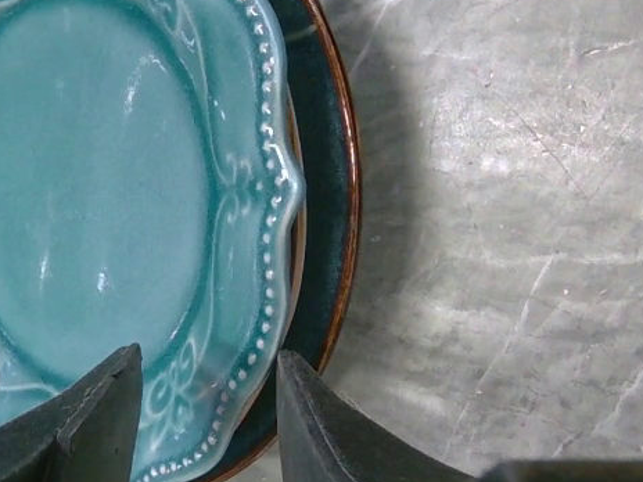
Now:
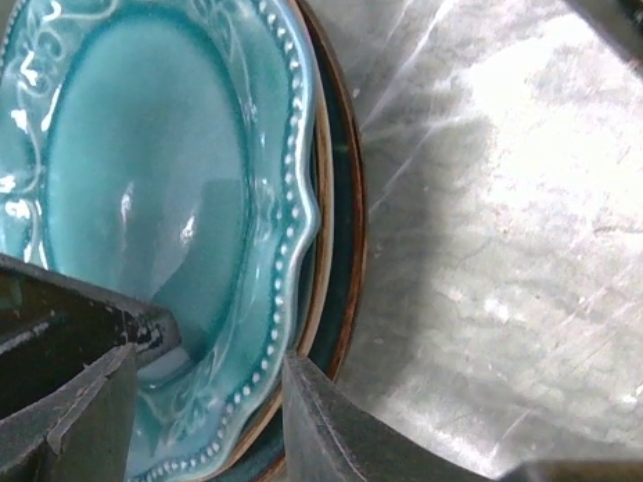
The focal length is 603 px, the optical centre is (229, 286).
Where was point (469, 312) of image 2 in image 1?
[466, 178]
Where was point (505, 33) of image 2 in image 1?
out of view
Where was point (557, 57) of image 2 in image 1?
out of view
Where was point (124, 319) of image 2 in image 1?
moved
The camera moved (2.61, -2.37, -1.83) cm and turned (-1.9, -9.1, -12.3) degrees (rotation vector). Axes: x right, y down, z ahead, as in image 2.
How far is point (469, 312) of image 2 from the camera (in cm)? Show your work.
Match in image 1: (466, 178)
Lens distortion: small
Corrected for the turn = (466, 178) rotated by (1.9, 9.1, 12.3) degrees = (608, 216)
Shift in x = 608 - 469 = 139 px
Pixels from centre = 608 - 229 = 379 px
Depth = (focal length · move right - pixels from centre · move ahead) / shift = (603 · 2.61 - 379 · (-1.83)) / 139 = (1573.83 - (-693.57)) / 139 = 2267.4 / 139 = 16.3 cm
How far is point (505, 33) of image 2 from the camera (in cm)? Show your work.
Match in image 1: out of view, so can't triangulate
Depth by eye ≈ 15.4 cm
